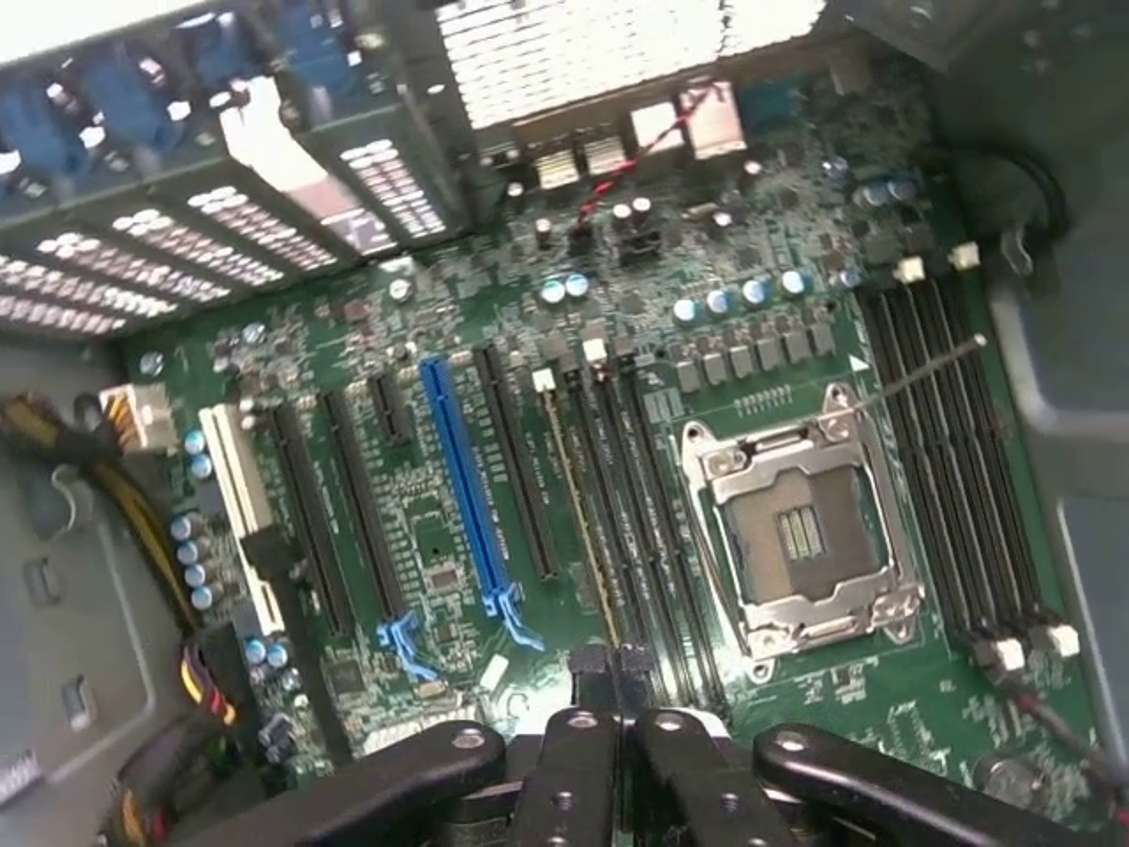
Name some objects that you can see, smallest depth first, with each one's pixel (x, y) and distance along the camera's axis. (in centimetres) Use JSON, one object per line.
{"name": "black cable bundle", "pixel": [29, 426], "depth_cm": 20.2}
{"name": "black cable bundle", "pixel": [145, 786], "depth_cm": 20.3}
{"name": "black cable bundle", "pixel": [1039, 235], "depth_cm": 23.4}
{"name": "green motherboard", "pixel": [667, 424], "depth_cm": 26.7}

